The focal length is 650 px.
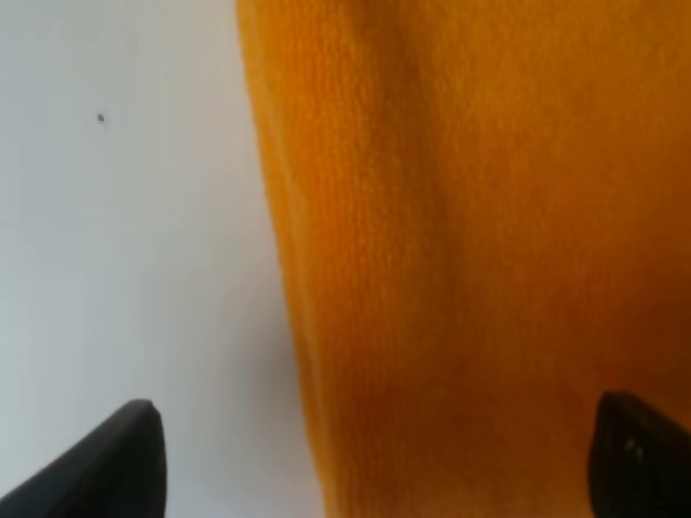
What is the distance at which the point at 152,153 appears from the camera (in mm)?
157

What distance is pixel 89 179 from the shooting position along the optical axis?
155 millimetres

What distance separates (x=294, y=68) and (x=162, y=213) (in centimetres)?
5.4

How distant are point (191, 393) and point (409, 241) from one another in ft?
0.231

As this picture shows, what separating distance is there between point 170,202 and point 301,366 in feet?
0.170

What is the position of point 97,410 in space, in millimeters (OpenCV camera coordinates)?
(-61, 35, 158)

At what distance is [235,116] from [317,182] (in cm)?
4.6

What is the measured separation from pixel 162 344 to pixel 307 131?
0.068m

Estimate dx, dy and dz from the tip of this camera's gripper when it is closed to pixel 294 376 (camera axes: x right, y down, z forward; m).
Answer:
(-0.018, -0.001, 0.044)

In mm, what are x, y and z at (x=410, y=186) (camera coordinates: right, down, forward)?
(12, -16, 132)

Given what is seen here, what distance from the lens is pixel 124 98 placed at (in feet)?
0.515

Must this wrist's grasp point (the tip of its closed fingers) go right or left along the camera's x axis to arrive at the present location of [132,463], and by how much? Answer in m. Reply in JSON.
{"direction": "left", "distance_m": 0.038}

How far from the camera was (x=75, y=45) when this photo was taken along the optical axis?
0.511ft

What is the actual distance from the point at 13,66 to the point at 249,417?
10.1 cm

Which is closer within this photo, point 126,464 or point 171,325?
point 126,464

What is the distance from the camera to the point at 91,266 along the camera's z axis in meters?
0.156

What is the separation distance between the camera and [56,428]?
157 mm

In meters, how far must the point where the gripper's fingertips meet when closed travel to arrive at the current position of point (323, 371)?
0.015

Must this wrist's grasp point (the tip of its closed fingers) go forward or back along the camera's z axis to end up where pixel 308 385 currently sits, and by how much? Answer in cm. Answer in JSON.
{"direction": "forward", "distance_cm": 4.3}

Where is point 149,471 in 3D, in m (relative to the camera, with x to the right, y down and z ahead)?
(-0.035, 0.036, 0.114)

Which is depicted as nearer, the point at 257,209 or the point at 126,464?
the point at 126,464

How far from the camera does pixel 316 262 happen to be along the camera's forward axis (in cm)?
12.8

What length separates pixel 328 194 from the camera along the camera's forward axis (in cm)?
12.6

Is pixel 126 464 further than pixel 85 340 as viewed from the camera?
No

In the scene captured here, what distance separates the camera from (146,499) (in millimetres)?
112
